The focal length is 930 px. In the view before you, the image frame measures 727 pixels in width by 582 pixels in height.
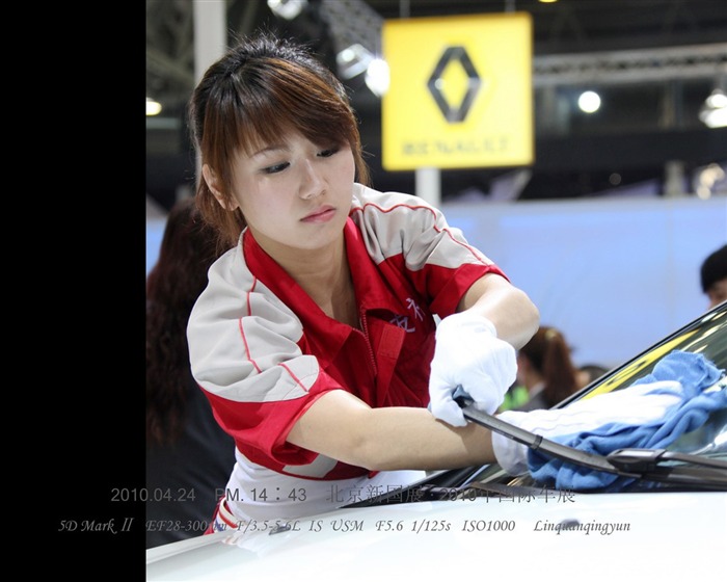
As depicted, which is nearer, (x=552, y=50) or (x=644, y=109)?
(x=552, y=50)

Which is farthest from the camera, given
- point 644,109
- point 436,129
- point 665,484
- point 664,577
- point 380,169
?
point 644,109

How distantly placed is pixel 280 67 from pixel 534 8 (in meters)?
9.47

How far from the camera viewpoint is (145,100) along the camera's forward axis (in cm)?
94

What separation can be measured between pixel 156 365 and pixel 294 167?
2.54ft

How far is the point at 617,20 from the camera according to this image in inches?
416

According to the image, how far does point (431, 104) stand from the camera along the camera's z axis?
482cm

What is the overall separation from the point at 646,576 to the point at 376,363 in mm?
654

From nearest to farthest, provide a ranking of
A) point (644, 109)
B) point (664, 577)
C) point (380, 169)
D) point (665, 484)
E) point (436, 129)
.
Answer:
point (664, 577)
point (665, 484)
point (436, 129)
point (380, 169)
point (644, 109)

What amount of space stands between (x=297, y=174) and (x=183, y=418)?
2.84ft

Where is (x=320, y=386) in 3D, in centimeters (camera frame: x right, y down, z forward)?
(-6, 12, 120)

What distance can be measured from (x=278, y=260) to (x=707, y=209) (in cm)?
661

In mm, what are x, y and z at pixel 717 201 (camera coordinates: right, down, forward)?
(2761, -701, 7258)

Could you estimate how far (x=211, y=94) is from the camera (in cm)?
126

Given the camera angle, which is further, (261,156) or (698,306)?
(698,306)

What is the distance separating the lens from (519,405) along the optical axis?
12.4 ft

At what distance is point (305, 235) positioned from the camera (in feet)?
4.17

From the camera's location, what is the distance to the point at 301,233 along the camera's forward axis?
1267 mm

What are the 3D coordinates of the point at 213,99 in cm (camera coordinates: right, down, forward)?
(-20, -26, 125)

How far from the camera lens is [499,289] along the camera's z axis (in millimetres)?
1383

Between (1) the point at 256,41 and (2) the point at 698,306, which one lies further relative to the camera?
(2) the point at 698,306

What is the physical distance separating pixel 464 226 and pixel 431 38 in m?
2.85

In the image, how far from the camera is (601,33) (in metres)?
10.9
